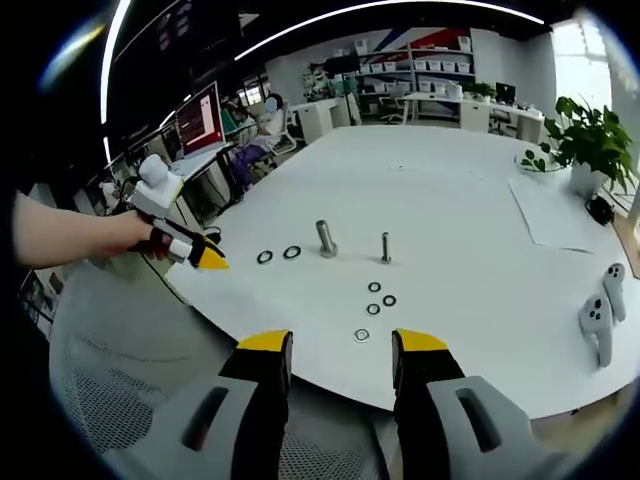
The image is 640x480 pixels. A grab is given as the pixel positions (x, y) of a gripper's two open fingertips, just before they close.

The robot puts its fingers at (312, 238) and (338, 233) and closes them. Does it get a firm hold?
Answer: Yes

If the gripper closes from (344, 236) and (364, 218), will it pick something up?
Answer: No

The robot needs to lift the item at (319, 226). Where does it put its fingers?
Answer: [[307, 240], [343, 233]]

